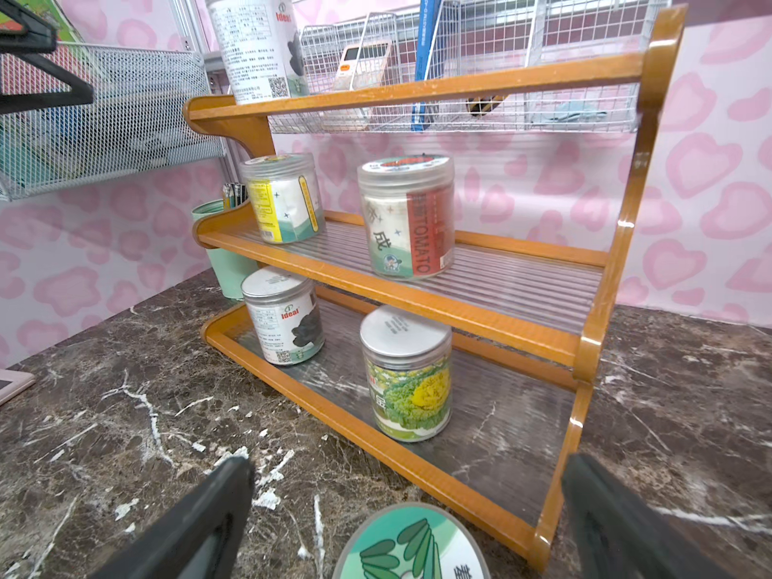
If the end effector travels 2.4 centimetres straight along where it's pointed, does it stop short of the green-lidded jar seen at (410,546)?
Yes
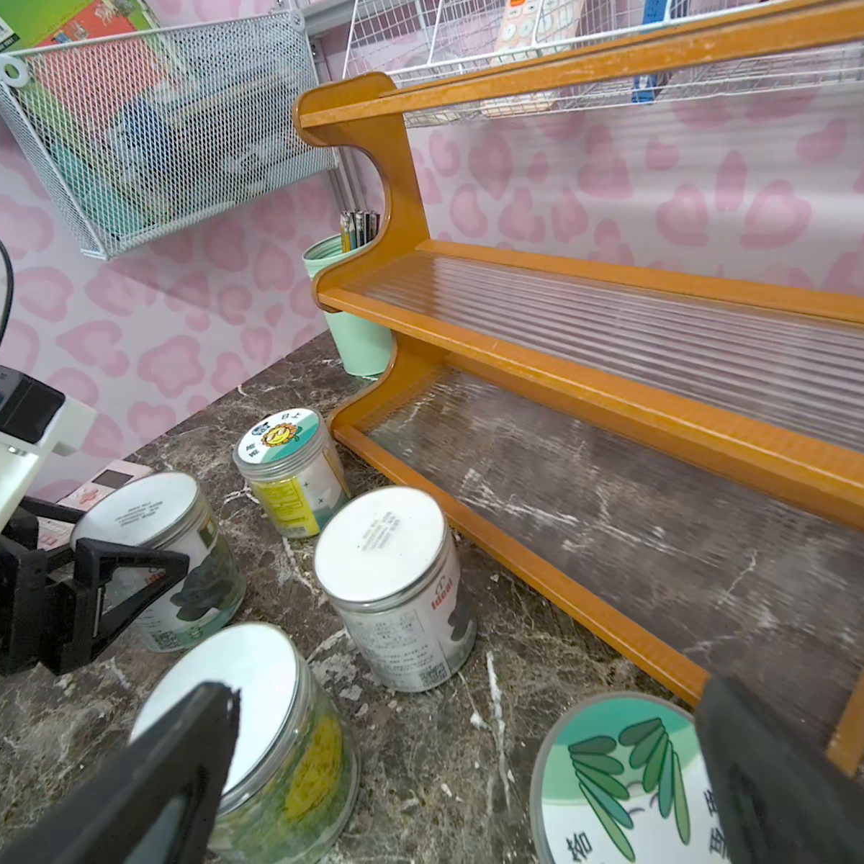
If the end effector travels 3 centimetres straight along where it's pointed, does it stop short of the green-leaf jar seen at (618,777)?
Yes
